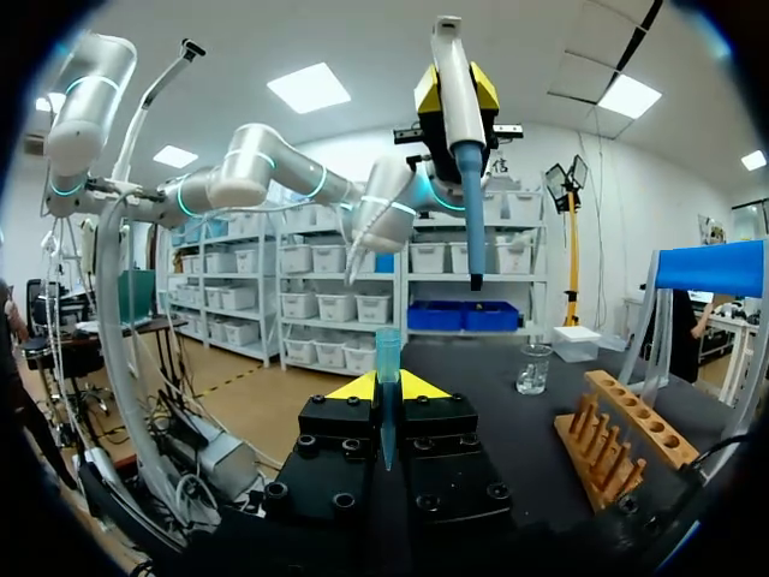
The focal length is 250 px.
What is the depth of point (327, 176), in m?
0.625
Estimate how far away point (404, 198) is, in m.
0.401
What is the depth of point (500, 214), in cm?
180.8
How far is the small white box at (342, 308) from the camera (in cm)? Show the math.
True span ≈ 30.6 cm
Edge pixels: (320, 308), (355, 308)
Apparent span = 355 - 320 = 35 px
Depth = focal length · true span / apparent span = 250 · 30.6 / 35 = 218.6 cm
